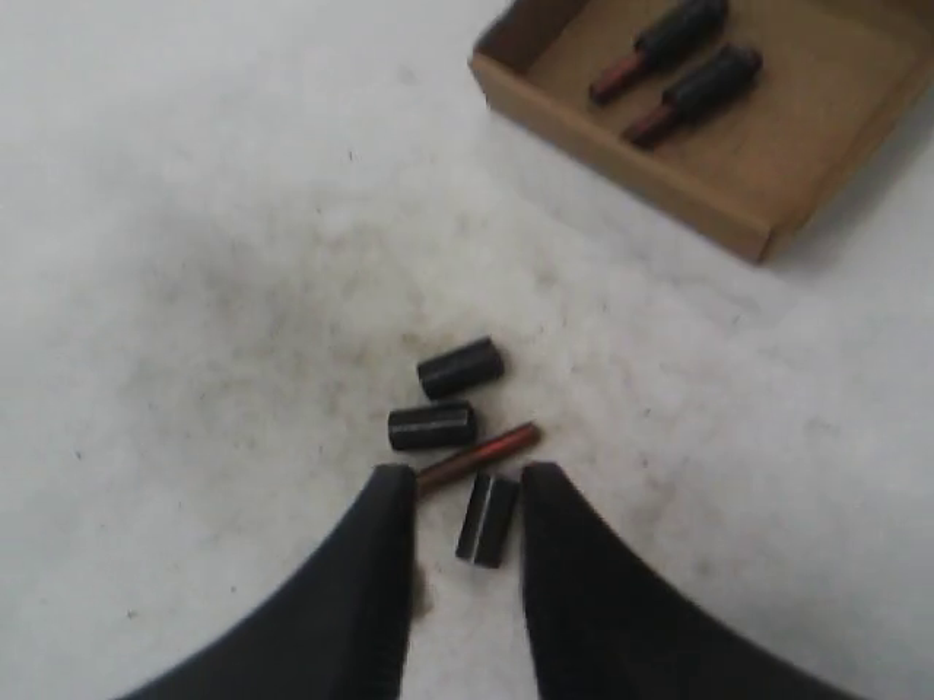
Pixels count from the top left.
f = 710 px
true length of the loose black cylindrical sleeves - 3.7 centimetres
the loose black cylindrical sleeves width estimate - 1.8 centimetres
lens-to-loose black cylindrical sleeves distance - 28.8 centimetres
